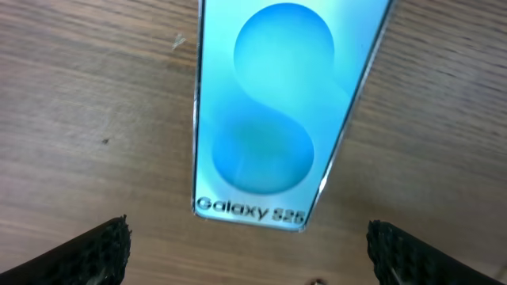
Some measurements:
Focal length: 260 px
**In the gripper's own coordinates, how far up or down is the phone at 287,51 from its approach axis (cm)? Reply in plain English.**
The gripper's vertical error to the phone at 287,51, expressed in its own frame, is 6.0 centimetres up.

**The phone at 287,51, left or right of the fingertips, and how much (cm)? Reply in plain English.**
Centering the tool tip on the phone at 287,51 calls for a sideways translation of 1.5 centimetres to the right.

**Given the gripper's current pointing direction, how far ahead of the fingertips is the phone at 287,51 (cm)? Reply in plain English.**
Depth-wise, along the approach, the phone at 287,51 lies in front of the fingers by 3.9 centimetres.

